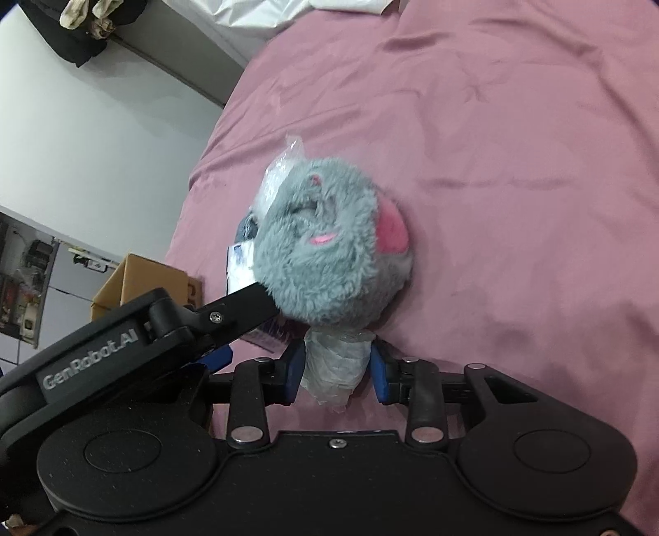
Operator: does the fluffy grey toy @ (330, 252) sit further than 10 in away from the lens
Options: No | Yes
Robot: No
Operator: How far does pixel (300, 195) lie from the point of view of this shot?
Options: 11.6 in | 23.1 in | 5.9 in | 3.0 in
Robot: 5.9 in
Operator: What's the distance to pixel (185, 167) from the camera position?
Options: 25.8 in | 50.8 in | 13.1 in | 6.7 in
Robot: 50.8 in
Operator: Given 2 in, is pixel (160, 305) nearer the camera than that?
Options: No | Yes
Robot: No
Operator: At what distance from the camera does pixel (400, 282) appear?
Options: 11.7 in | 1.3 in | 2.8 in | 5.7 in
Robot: 5.7 in
